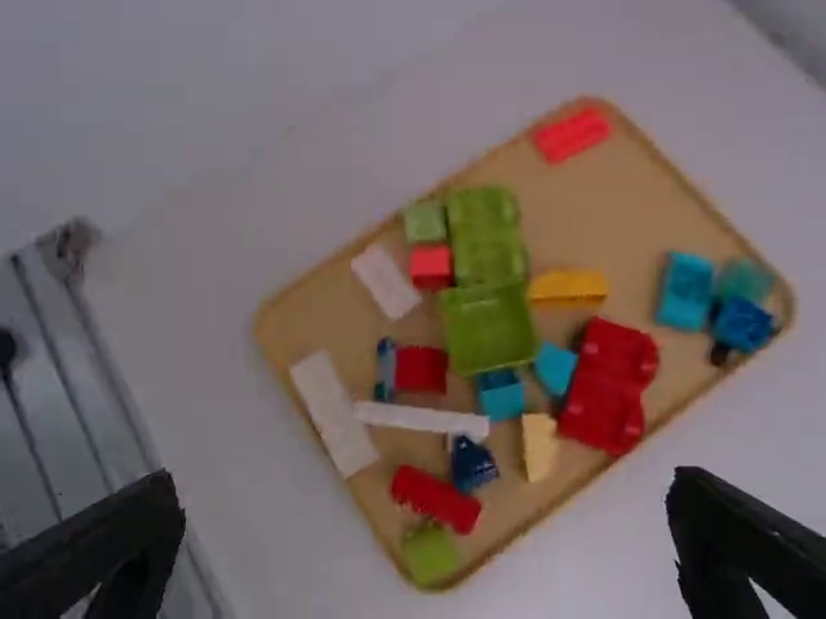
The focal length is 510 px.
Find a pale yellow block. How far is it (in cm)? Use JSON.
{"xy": [541, 446], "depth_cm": 36.2}
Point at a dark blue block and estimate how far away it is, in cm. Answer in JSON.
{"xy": [474, 466], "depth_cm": 35.8}
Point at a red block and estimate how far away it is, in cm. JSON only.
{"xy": [438, 498], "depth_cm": 35.4}
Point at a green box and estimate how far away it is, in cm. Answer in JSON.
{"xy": [489, 330], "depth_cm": 38.3}
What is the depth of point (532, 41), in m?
0.51
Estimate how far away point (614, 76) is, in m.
0.49
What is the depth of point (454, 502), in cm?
35.2
